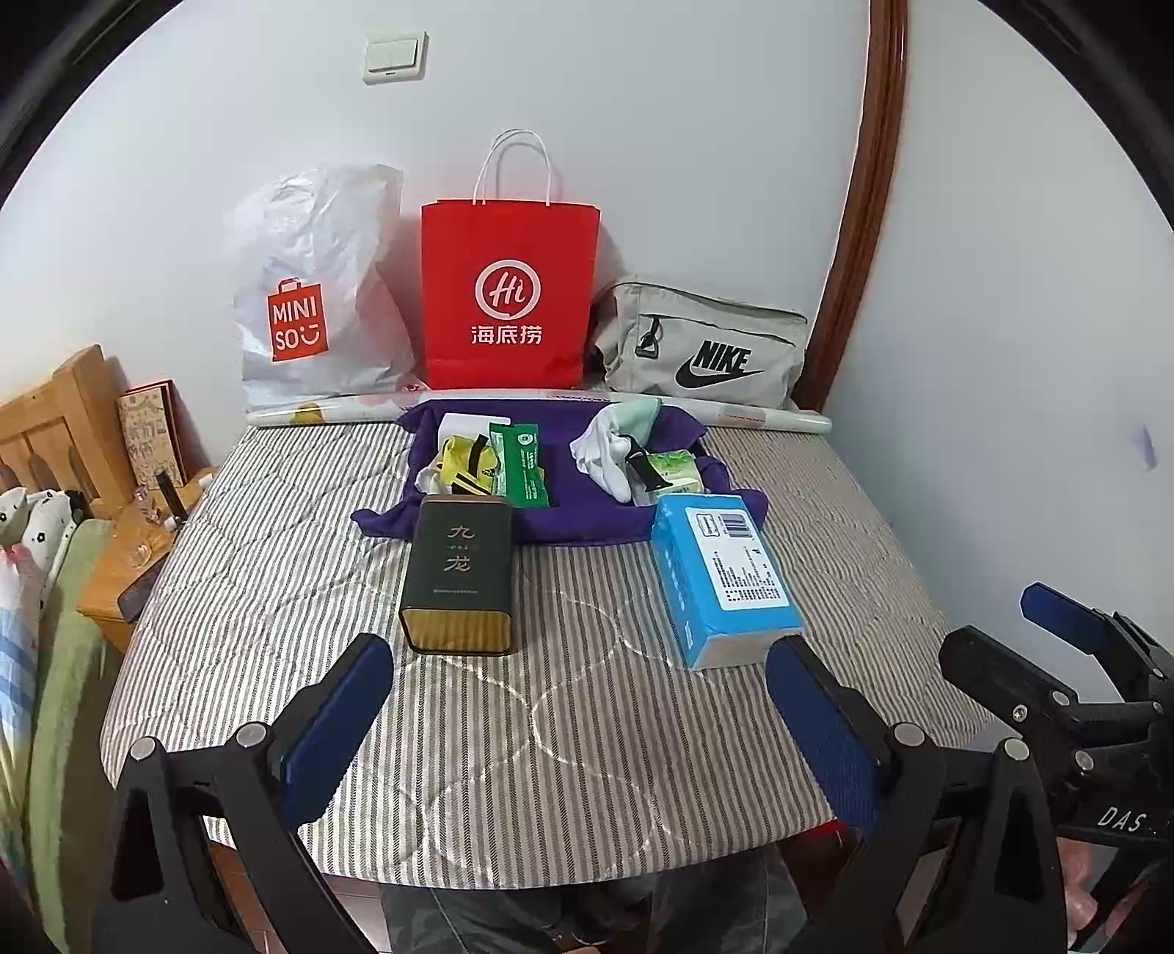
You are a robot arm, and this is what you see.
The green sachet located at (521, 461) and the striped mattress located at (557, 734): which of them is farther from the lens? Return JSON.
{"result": "green sachet"}
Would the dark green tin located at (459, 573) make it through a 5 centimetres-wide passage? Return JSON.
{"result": false}
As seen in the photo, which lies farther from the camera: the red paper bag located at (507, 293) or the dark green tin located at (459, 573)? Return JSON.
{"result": "red paper bag"}
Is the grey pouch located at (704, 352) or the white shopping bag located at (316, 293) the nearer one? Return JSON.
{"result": "white shopping bag"}
